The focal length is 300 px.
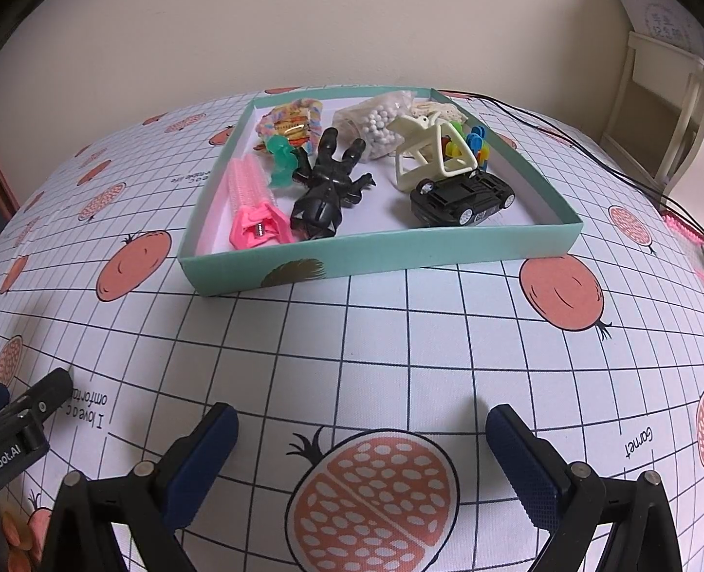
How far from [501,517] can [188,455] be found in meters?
0.113

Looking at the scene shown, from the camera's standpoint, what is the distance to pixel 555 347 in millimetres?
124

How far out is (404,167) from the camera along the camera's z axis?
223 mm

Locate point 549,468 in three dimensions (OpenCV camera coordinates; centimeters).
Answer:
(5.3, 4.7, 5.6)

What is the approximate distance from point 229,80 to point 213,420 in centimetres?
62.6

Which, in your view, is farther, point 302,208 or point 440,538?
point 302,208

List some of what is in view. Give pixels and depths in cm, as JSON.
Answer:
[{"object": "teal tray", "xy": [379, 254], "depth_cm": 14.3}]

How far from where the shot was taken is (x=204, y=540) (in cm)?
7.3

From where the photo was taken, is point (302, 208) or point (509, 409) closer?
point (509, 409)

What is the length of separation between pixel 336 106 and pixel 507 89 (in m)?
0.360

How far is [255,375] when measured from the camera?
121 millimetres

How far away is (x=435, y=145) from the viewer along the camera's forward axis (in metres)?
0.157

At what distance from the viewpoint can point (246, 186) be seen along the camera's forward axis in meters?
0.173

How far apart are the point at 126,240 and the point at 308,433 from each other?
21.1 cm

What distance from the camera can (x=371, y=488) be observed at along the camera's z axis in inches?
3.56

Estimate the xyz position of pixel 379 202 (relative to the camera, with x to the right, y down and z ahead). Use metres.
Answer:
(0.018, -0.056, 0.192)

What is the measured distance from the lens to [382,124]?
0.648 feet
